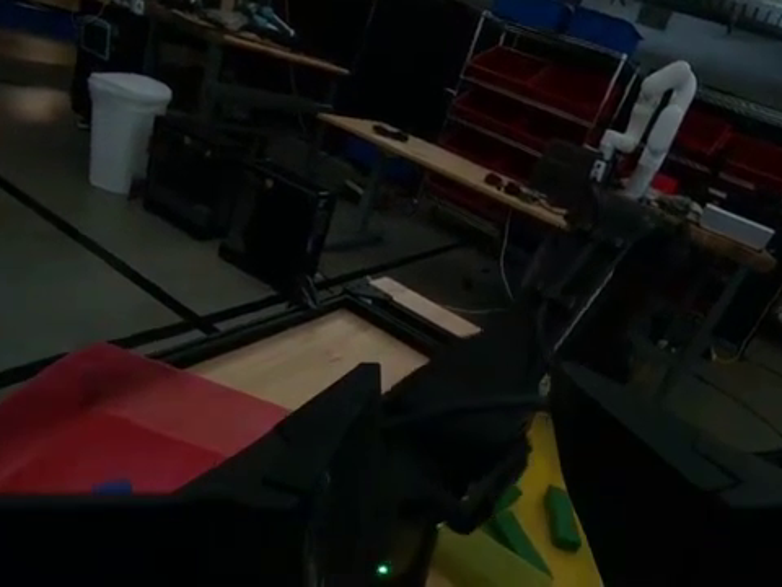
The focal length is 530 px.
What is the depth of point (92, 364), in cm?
45.2
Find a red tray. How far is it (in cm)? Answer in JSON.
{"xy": [505, 67], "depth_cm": 391.2}
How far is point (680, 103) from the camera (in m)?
2.295
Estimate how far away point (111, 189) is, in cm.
305.4
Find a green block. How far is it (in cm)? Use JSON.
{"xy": [556, 522], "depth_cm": 53.4}
